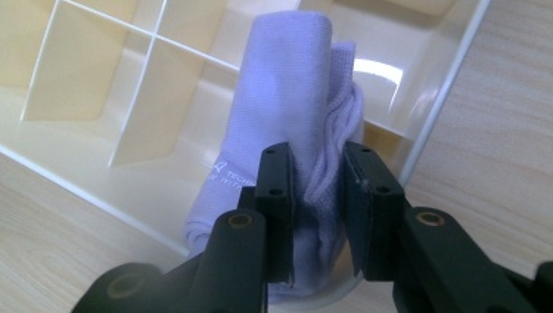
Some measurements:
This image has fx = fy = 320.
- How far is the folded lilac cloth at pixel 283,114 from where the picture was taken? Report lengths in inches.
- 3.8 in.
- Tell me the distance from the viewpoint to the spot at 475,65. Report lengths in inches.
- 6.0 in.
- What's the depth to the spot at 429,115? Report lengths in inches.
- 3.4 in.
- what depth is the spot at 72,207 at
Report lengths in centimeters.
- 22.0 cm.
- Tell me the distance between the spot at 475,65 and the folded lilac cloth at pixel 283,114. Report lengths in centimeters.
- 11.5 cm.
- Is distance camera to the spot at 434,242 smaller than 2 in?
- No.
